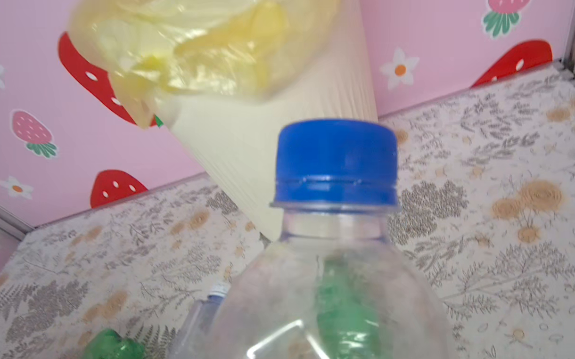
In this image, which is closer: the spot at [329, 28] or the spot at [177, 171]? The spot at [329, 28], I think.
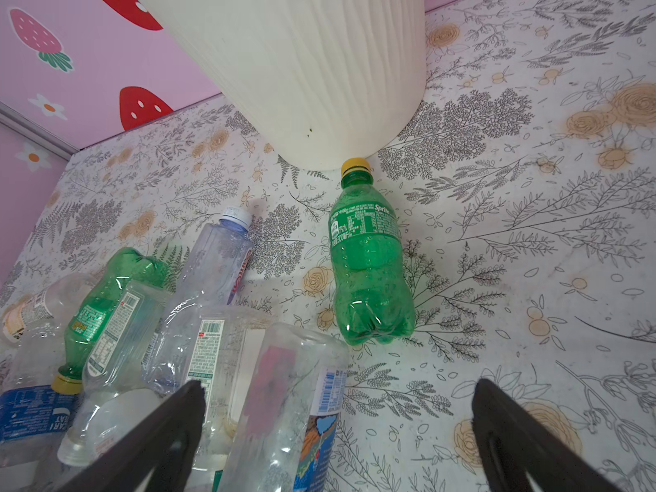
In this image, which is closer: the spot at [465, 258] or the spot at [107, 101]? The spot at [465, 258], I think.
